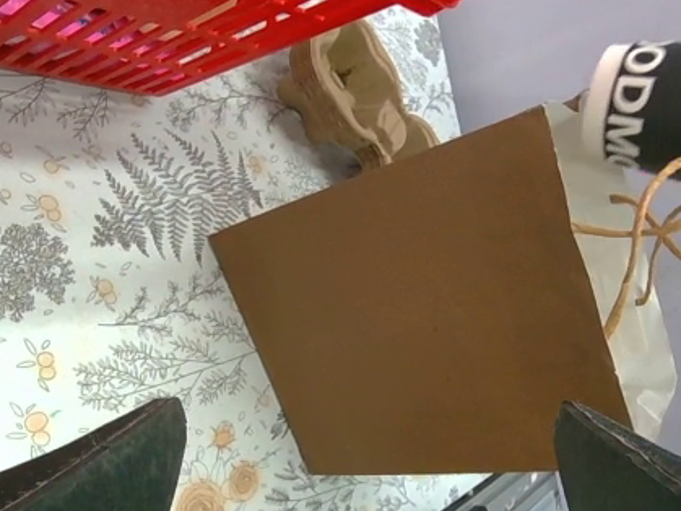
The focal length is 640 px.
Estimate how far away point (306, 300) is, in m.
0.449
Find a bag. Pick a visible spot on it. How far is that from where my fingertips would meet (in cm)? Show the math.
Where the fingertips would meet: at (369, 415), depth: about 14.9 cm
Bag: at (423, 303), depth: about 39.9 cm
Forward = object depth - fingertip depth = 39.9 - 14.9 = 25.0 cm
Right of the fingertips: about 3.1 cm
Down from the fingertips: about -3.9 cm
Straight-line distance = sqrt(forward^2 + right^2 + down^2) = sqrt(25.0^2 + 3.1^2 + (-3.9)^2) = 25.5 cm
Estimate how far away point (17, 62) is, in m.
0.364
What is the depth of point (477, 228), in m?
0.352
